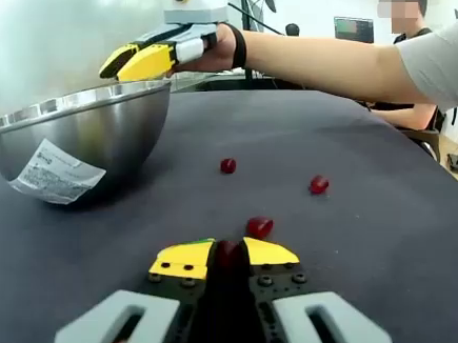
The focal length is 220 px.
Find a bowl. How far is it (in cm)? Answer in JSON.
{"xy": [91, 130], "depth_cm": 11.4}
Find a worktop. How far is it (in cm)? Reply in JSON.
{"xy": [384, 241], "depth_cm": 10.6}
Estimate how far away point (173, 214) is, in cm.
15.8
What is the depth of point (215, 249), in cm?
10.3
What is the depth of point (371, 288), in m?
0.078
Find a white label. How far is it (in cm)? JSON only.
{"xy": [54, 174], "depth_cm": 11.0}
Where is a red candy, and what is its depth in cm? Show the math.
Location: (259, 225)
Opposite edges: (245, 228), (272, 228)
Apparent span = 272 − 245 = 27 px
Physical span ≈ 1.7 cm
Depth = focal length × physical span ÷ apparent span = 220 × 1.7 ÷ 27 = 13.9 cm
